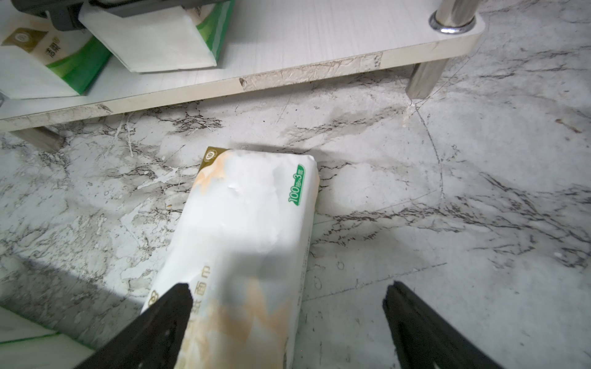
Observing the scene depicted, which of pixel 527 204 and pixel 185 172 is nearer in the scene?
pixel 527 204

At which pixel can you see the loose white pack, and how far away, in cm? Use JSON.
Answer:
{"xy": [243, 239], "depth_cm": 12.5}

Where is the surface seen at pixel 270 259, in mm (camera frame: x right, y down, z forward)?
(-10, 43, 119)

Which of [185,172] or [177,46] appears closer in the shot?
[177,46]

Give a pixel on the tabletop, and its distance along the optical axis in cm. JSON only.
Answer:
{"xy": [448, 207], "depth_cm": 16.9}

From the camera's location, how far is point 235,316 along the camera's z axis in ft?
0.358

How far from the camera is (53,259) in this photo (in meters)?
0.212

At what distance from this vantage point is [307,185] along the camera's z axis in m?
0.142

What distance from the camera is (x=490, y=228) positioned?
6.19 inches

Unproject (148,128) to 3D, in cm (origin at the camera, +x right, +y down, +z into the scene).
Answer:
(-18.2, -6.1, 27.2)

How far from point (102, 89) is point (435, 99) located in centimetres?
33.7

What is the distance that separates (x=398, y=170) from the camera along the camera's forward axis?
0.620 ft

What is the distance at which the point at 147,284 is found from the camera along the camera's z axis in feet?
0.605

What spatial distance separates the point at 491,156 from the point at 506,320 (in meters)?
0.119

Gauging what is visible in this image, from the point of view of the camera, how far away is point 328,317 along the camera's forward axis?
151 millimetres

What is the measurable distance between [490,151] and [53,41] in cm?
39.0

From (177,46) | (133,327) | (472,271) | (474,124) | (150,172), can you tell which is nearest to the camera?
(133,327)

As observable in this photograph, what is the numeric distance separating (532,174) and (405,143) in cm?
9.6

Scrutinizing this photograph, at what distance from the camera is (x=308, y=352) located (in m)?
0.145
